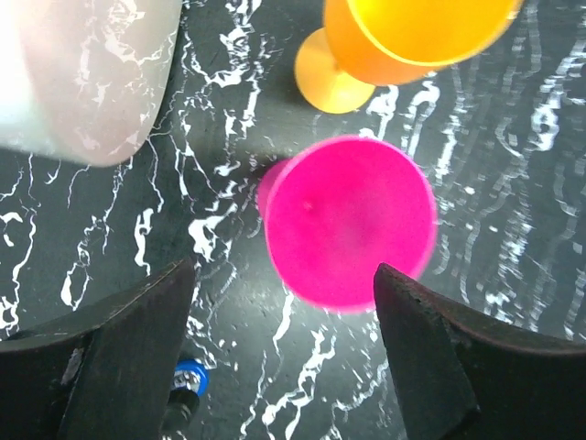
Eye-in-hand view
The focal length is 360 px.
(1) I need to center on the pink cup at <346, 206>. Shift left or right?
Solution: right
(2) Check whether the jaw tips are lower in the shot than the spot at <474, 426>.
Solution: no
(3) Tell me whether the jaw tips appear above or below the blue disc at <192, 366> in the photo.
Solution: above
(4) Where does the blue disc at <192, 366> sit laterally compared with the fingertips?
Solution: left by 8.6 centimeters
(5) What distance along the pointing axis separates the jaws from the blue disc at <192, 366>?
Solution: ~3.0 centimeters
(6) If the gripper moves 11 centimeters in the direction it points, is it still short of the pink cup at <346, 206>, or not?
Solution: no
